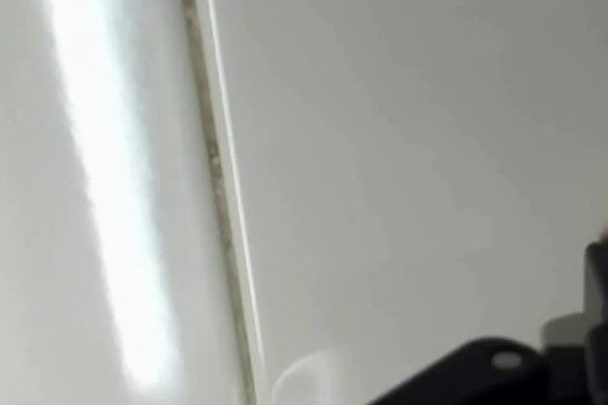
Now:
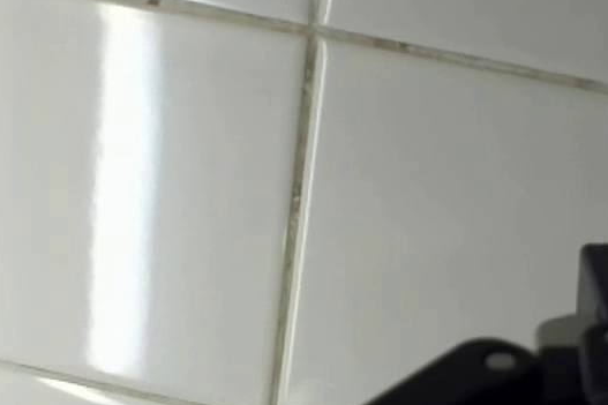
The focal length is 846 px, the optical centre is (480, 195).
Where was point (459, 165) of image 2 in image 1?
[408, 77]
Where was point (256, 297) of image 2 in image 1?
[199, 288]
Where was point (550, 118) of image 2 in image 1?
out of view
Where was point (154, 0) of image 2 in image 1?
out of view
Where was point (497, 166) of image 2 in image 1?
[457, 69]
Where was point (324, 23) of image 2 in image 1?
out of view
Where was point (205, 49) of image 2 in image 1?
out of view
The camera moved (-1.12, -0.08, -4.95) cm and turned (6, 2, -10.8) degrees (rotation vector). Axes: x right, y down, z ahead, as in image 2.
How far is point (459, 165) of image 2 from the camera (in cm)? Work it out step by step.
Same point in image 1: (408, 77)
Lens distortion: small
Without the rotation = (408, 77) rotated by (-6, -2, 10.8) degrees = (394, 152)
Parallax in x = 394 - 459 = -65 px
Pixels from centre = 394 - 480 = -86 px
Depth = (focal length * move right - pixels from centre * move ahead) / parallax = (846 * (-1.12) - (-86) * (-4.95)) / (-65) = (-947.52 - 425.7) / (-65) = -1373.22 / (-65) = 21.1 cm
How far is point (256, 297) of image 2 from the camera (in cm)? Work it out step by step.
Same point in image 1: (199, 288)
Lens distortion: small
Without the rotation = (199, 288) rotated by (-6, -2, 10.8) degrees = (140, 321)
Parallax in x = 140 - 256 = -116 px
Pixels from centre = 140 - 480 = -340 px
Depth = (focal length * move right - pixels from centre * move ahead) / parallax = (846 * (-1.12) - (-340) * (-4.95)) / (-116) = (-947.52 - 1683) / (-116) = -2630.52 / (-116) = 22.7 cm
